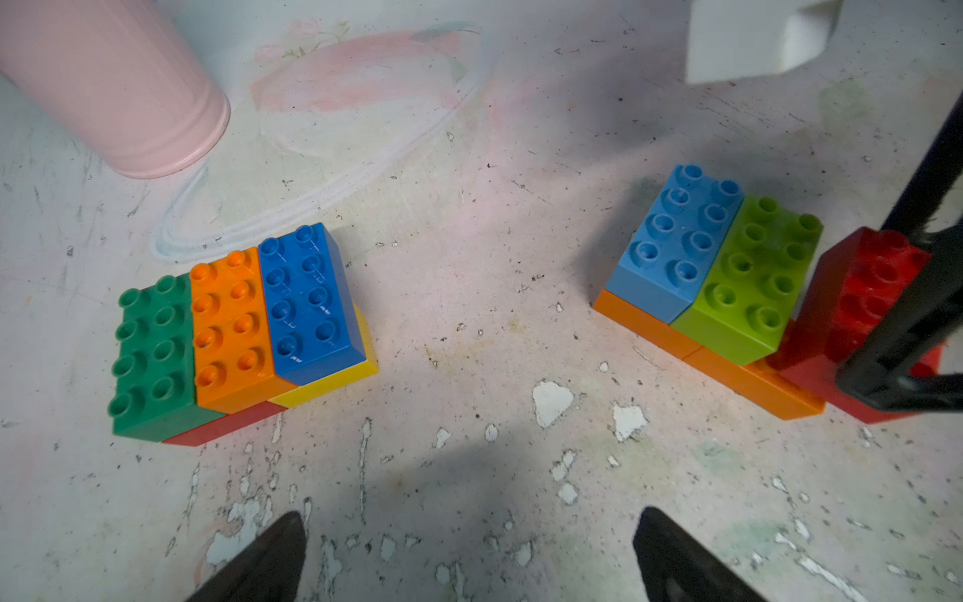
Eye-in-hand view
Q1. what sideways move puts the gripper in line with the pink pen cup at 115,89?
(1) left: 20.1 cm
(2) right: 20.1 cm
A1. (1)

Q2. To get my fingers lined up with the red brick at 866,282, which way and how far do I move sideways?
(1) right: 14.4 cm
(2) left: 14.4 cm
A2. (1)

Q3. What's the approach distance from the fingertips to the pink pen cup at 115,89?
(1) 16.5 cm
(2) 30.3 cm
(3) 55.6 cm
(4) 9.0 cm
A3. (1)

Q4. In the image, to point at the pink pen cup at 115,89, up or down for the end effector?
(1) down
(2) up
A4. (2)

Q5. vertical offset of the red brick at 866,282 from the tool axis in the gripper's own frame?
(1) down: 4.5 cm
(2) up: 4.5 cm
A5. (2)

